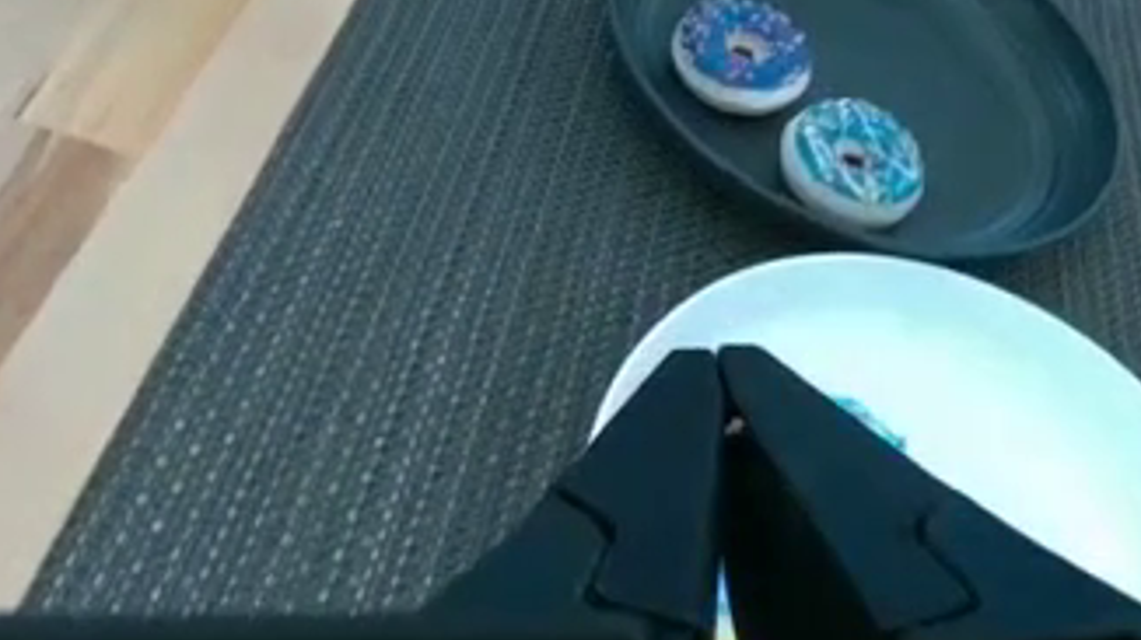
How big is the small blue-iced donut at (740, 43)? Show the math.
Actual size: about 5.0 cm
Opposite edges: (673, 55), (810, 55)
Apparent size = 810 - 673 = 137 px
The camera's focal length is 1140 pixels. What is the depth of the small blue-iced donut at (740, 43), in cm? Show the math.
Distance = focal length * actual size / apparent size = 1140 * 5.0 / 137 = 41.6 cm
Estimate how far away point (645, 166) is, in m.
0.380
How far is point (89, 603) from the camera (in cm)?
25.1
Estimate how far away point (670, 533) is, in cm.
6.9
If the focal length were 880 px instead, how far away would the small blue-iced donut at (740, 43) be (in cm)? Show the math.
Distance = focal length * actual size / apparent size = 880 * 5.0 / 137 = 32.1 cm
